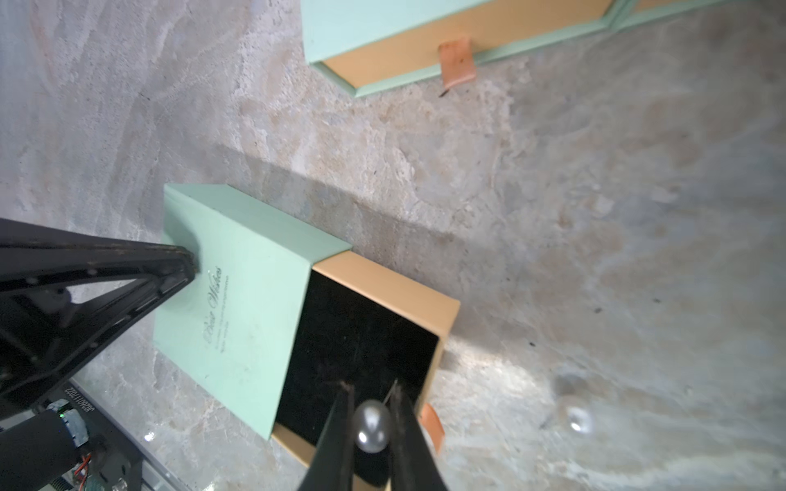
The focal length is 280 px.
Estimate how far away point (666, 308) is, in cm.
9.4
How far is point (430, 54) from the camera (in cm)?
9.9
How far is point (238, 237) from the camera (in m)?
0.120
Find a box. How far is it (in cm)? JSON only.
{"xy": [290, 318], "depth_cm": 11.4}
